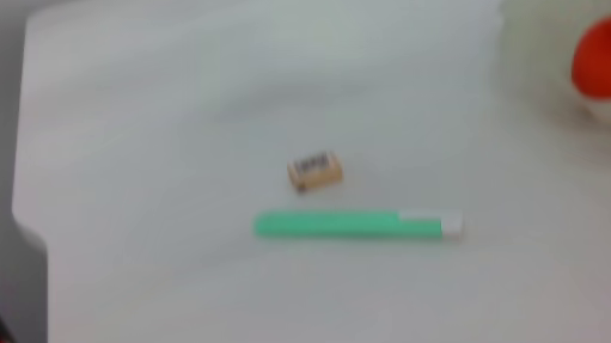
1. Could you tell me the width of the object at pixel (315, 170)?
approx. 2.1 cm
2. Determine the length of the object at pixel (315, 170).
approx. 3.6 cm
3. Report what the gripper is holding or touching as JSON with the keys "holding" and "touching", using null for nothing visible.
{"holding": null, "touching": null}
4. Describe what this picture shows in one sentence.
A blurry view of a white surface with a small tan block with dark markings, a long green stick-like object with a white end, and a rounded red object partly in view at the right edge.
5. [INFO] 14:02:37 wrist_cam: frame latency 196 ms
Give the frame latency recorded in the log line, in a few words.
196 ms
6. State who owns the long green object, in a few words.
Can't tell from the photo.
